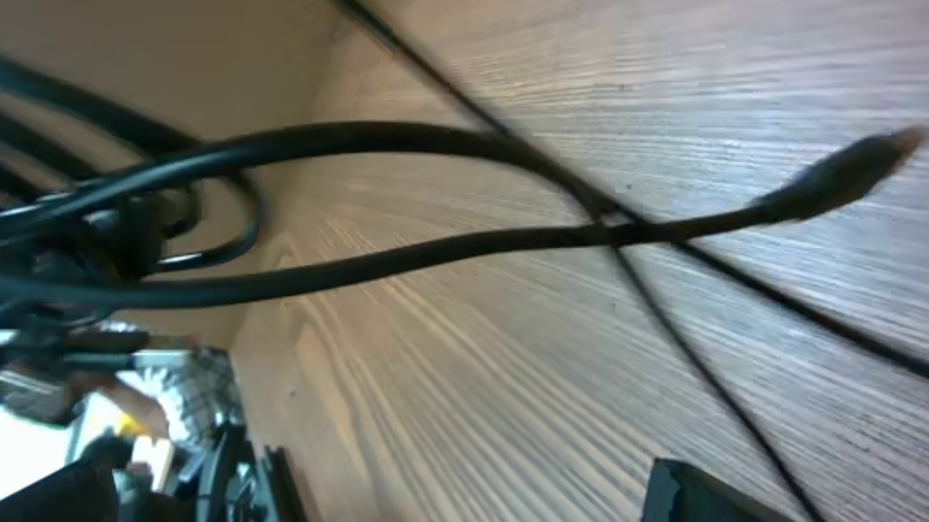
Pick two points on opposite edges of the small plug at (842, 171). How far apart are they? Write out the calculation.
Physical size ≈ 1.6 cm
Endpoints: (834, 154), (857, 199)
Size in the image = √((857 - 834)² + (199 - 154)²) = 51 px
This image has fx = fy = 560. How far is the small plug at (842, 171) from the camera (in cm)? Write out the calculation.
Depth = focal length · physical size / size in the image = 560 · 1.6 / 51 = 17.6 cm
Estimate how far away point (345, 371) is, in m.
0.469
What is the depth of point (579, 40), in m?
0.295
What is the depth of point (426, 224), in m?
0.403
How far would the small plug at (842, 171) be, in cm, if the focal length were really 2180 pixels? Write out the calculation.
Depth = focal length · physical size / size in the image = 2180 · 1.6 / 51 = 68.4 cm
